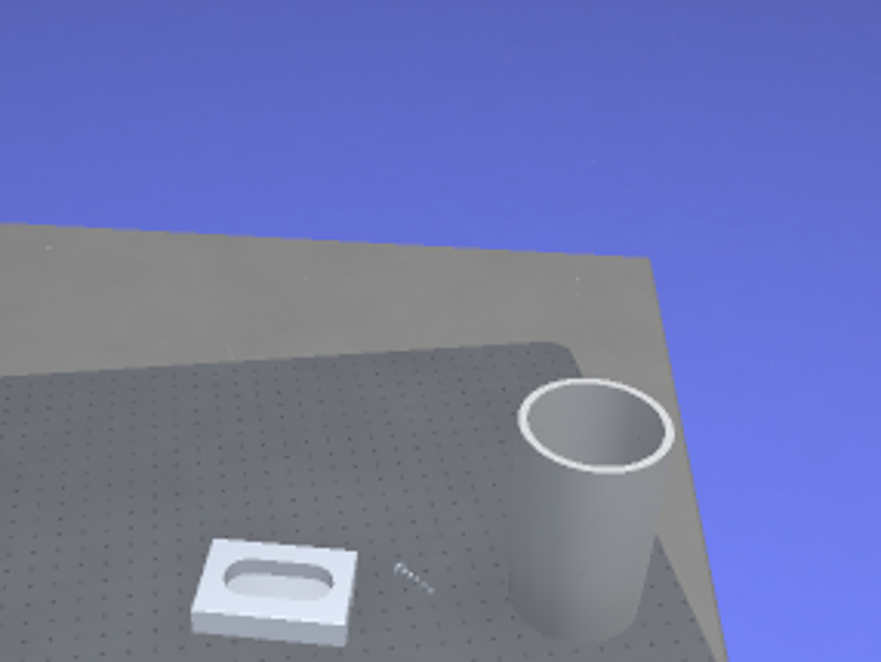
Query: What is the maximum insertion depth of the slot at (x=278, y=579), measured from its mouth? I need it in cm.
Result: 0.9
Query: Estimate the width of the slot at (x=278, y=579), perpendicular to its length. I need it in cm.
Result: 2.2
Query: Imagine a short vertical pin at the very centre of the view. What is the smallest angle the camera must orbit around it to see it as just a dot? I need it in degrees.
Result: 57
